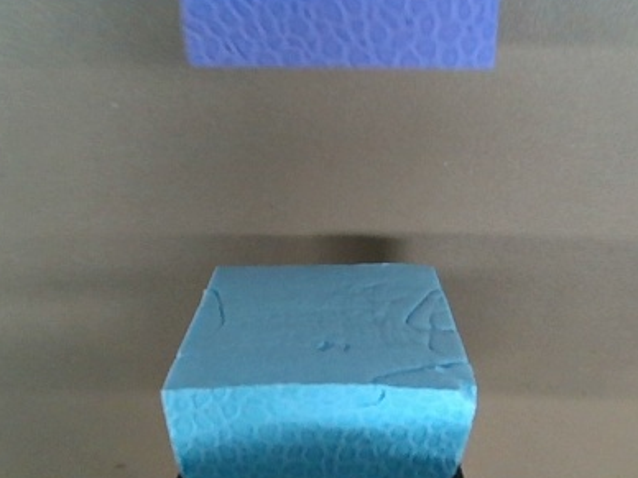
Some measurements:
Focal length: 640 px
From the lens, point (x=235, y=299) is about 15 cm away.
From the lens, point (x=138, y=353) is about 24 cm away.
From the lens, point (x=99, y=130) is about 20 cm away.
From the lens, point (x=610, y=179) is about 18 cm away.
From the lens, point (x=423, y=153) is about 19 cm away.
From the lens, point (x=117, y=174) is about 21 cm away.
